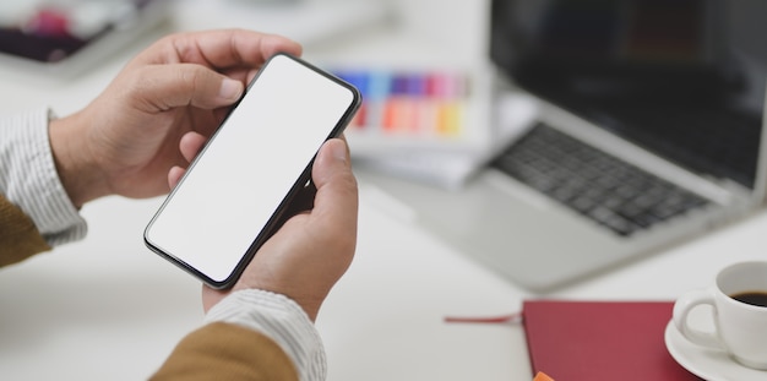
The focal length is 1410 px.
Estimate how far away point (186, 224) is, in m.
0.80
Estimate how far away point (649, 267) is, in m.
0.88
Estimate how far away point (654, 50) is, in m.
0.93
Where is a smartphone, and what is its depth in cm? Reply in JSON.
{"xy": [251, 169], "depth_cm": 80.8}
